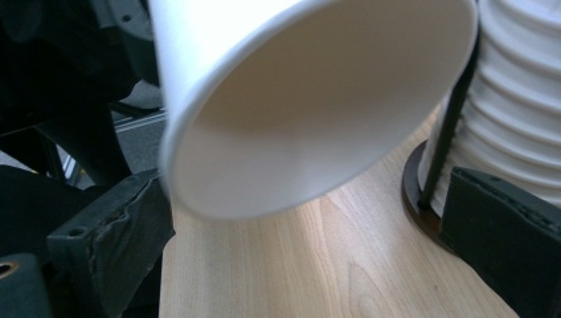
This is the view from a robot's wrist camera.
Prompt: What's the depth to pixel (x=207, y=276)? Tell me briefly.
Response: By my estimate, pixel (x=207, y=276) is 19.6 cm from the camera.

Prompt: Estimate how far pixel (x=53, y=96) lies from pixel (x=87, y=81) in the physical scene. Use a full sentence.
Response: The actual distance between pixel (x=87, y=81) and pixel (x=53, y=96) is close to 4.5 cm.

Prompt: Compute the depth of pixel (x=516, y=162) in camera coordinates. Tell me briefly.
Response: Pixel (x=516, y=162) is at a depth of 12.1 cm.

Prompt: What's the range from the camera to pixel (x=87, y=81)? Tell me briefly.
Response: Pixel (x=87, y=81) lies at roughly 33.1 cm from the camera.

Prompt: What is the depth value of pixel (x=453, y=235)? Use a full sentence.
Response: In this image, the depth of pixel (x=453, y=235) is roughly 8.2 cm.

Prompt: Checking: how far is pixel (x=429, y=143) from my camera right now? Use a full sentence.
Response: The distance from the camera to pixel (x=429, y=143) comes out to 18.1 cm.

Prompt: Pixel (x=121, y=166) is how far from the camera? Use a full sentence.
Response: The estimated depth of pixel (x=121, y=166) from the camera is 46.4 cm.

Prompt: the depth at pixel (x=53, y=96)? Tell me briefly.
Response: Pixel (x=53, y=96) is at a depth of 33.4 cm.

